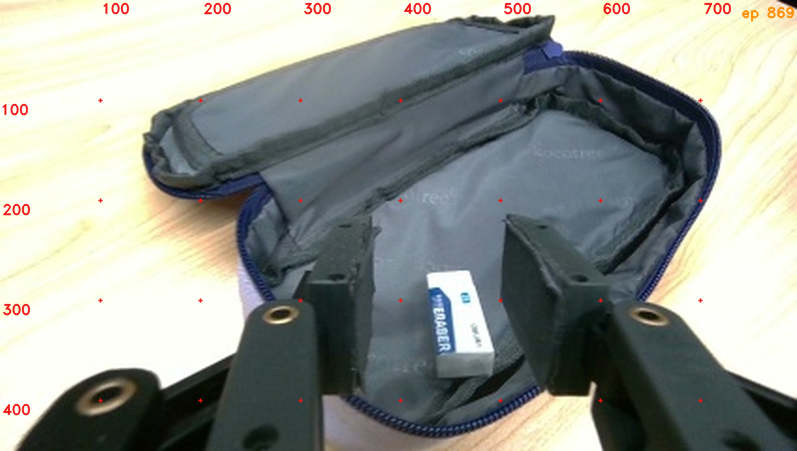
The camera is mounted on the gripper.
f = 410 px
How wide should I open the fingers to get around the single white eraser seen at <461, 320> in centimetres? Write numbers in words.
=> two centimetres
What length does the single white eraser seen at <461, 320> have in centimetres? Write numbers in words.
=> four centimetres
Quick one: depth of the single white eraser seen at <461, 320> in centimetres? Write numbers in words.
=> fifteen centimetres
